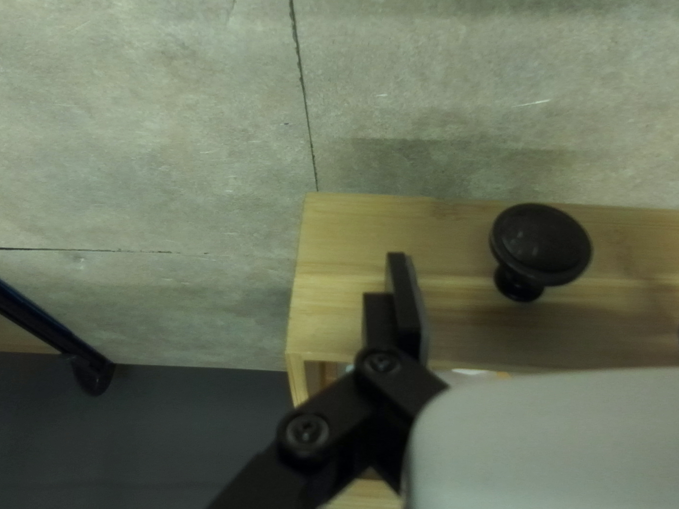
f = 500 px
Of the surface at <609, 25> and the black round knob at pixel <540, 246>, which one is farther from the camera? Use a full sentence. Depth comparison of the black round knob at pixel <540, 246> and the surface at <609, 25>: the farther is the surface at <609, 25>.
Of the surface at <3, 52> and the surface at <558, 331>, which one is farther from the camera? Use a full sentence. Depth comparison of the surface at <558, 331> and the surface at <3, 52>: the farther is the surface at <3, 52>.
Of the surface at <546, 444> and the surface at <170, 131>, which one is farther from the camera? Use a full sentence. Depth comparison of the surface at <170, 131> and the surface at <546, 444>: the farther is the surface at <170, 131>.
